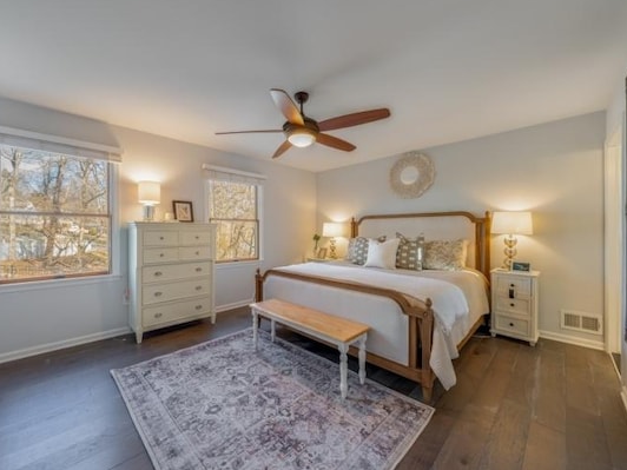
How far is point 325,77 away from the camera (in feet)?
7.31

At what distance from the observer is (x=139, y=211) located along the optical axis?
10.8 feet

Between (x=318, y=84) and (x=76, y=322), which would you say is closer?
(x=318, y=84)

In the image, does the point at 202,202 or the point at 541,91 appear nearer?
the point at 541,91

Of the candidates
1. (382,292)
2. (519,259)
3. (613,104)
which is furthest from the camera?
(519,259)

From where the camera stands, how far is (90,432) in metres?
1.60

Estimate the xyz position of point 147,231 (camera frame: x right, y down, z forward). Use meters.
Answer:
(-1.88, -0.04, 2.99)

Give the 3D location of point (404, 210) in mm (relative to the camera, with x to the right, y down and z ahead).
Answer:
(1381, -385, 4432)

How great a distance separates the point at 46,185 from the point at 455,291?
13.7 feet

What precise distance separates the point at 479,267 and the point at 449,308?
5.49ft

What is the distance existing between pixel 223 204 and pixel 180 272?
1362 millimetres

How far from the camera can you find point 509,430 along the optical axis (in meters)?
1.82

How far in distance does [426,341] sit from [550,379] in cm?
125

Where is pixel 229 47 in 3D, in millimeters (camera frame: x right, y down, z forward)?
(-583, -1274, 1839)

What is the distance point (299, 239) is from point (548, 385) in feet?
12.6

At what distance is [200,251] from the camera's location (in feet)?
11.3

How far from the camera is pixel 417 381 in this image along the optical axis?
212 centimetres

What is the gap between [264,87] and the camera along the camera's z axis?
7.76 feet

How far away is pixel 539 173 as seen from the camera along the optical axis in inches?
134

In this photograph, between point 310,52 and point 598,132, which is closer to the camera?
point 310,52

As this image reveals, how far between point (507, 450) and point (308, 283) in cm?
180

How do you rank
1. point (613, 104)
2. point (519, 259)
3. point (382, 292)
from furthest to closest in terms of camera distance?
point (519, 259), point (613, 104), point (382, 292)

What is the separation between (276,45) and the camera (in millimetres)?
1832
